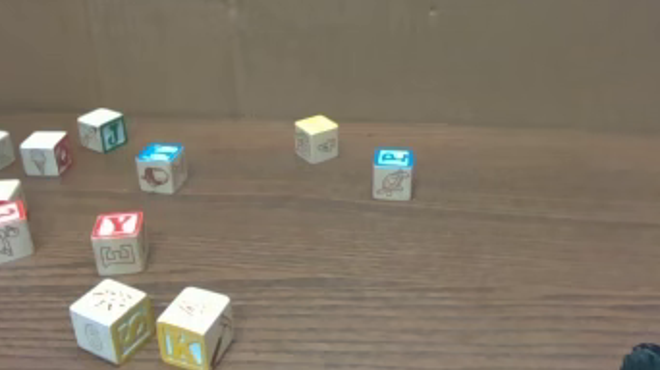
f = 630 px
How far away from the viewer does the spot at pixel 633,315 sit?
1: 23.0 centimetres 2: 61.6 centimetres 3: 37.7 centimetres
Answer: 3
How far away from the viewer does the spot at pixel 27,336 sit?
1: 36.7 centimetres 2: 24.0 centimetres 3: 85.9 centimetres 4: 56.1 centimetres
Answer: 1
How far away from the viewer does the spot at pixel 630,207 sit?
1: 72.6 centimetres 2: 48.4 centimetres
Answer: 2
How far away from the viewer does the spot at pixel 159,193 sit?
1: 51.0 centimetres 2: 16.4 centimetres 3: 28.9 centimetres
Answer: 1
How far away from the viewer does the spot at pixel 475,257 sit?
1: 43.1 centimetres 2: 91.8 centimetres 3: 9.5 centimetres 4: 20.2 centimetres
Answer: 1
How far away from the viewer does the spot at pixel 659,268 sit?
1: 69.2 centimetres 2: 41.6 centimetres 3: 115.1 centimetres
Answer: 2
Straight-line distance, the spot at pixel 475,257 to the spot at pixel 159,193?
1: 15.1 centimetres 2: 8.9 centimetres 3: 25.5 centimetres 4: 43.0 centimetres
Answer: 3
